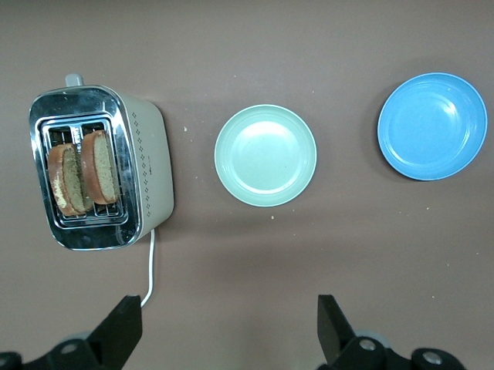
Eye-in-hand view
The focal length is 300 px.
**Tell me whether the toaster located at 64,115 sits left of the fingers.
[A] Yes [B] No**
A

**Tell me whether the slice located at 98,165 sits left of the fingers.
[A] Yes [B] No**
A

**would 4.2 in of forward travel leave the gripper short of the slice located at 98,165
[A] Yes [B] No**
A

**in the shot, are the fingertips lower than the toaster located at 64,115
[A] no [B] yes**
B

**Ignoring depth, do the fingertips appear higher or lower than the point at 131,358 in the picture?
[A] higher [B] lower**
A

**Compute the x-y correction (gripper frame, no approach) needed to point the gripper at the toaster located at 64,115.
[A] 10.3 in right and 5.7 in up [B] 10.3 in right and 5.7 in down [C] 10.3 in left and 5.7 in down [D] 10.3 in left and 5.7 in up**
D

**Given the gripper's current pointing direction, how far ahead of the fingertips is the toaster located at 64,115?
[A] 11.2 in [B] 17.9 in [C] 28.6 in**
A

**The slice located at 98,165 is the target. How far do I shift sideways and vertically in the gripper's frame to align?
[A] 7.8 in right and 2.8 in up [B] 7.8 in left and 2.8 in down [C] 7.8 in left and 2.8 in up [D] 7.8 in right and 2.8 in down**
C

